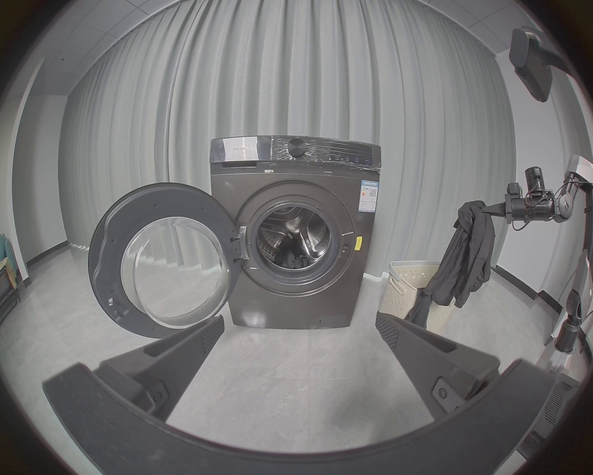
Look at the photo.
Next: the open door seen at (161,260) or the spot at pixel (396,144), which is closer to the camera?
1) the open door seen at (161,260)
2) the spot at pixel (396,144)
2

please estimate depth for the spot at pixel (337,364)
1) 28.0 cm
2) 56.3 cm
2

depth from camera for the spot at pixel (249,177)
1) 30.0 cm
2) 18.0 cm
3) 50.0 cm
3

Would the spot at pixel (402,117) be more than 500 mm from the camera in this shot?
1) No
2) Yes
2

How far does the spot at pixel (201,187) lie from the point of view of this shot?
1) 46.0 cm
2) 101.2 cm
2

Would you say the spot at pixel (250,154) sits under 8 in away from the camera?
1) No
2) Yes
1

